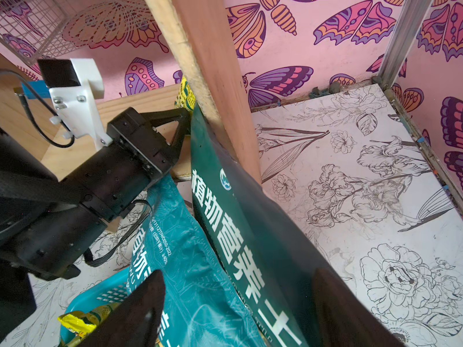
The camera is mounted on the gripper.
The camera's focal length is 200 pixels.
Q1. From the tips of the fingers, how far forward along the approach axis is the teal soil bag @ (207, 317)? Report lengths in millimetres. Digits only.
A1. 28

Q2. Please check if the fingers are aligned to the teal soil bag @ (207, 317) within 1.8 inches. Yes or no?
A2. no

